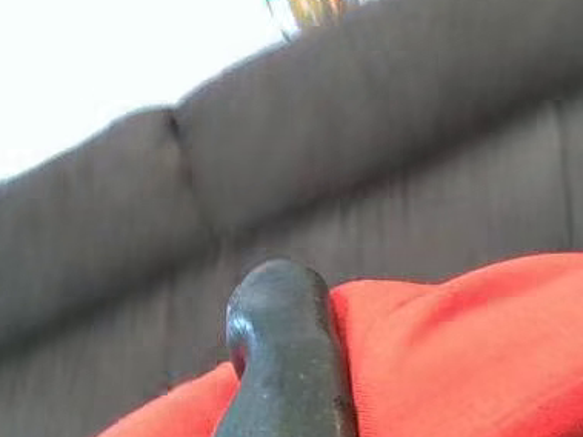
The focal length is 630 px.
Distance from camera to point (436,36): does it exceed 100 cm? No.
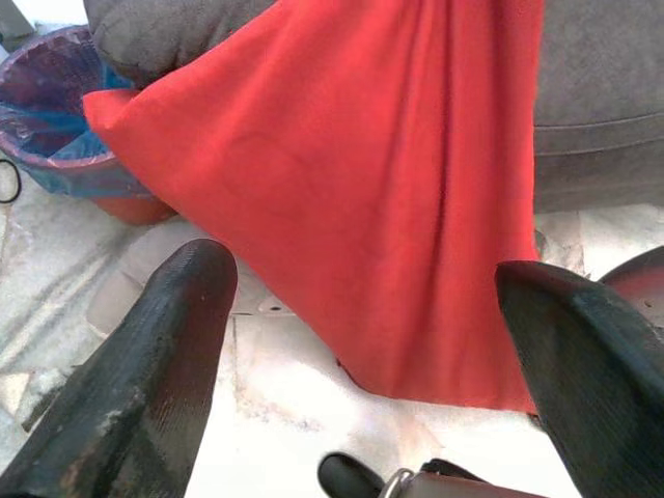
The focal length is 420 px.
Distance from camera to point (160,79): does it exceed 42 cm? No.
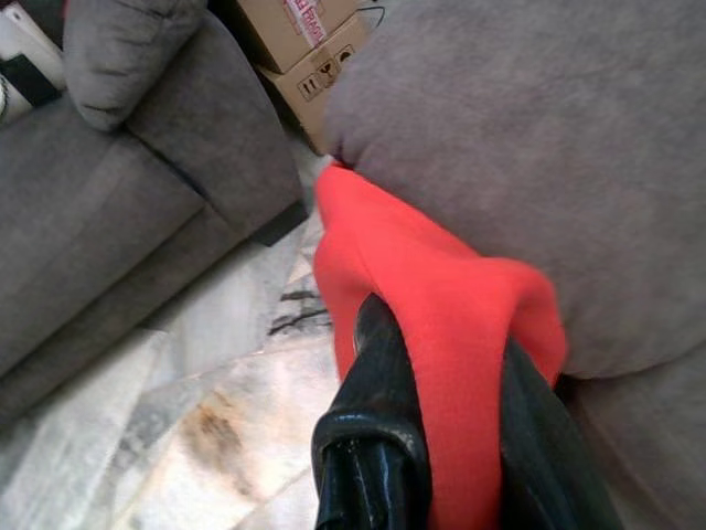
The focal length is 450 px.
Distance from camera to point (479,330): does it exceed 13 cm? No.
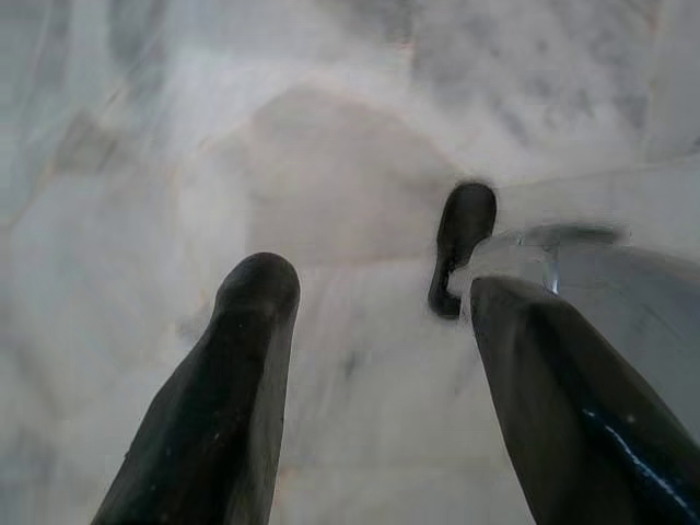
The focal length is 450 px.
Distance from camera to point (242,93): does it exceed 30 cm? Yes.
